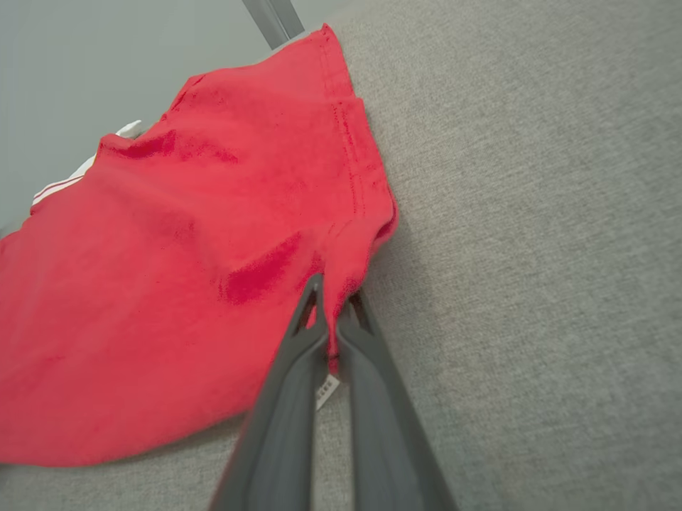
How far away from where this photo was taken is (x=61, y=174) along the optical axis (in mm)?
736

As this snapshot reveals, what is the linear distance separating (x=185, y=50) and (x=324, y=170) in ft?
2.01

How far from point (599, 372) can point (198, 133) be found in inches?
10.25

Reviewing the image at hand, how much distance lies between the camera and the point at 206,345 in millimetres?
159

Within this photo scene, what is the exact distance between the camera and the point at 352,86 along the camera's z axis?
8.98 inches

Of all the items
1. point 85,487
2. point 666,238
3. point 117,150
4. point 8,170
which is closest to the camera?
point 666,238

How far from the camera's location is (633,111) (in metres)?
0.14

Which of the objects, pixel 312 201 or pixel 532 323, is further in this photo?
pixel 312 201

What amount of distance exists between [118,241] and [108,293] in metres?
0.04

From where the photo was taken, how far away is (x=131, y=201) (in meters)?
0.24

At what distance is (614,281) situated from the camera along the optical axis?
0.12 metres

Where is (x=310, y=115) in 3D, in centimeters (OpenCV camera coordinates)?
(-1.8, -8.2, 20.2)

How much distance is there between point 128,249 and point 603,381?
0.817 ft

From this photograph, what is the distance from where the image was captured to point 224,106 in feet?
0.83

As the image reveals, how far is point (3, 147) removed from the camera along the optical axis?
66.2 centimetres

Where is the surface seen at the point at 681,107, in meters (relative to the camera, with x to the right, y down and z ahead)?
(0.133, -0.058, 0.137)

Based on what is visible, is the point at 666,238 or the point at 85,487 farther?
the point at 85,487

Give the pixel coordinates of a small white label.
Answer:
(326, 389)
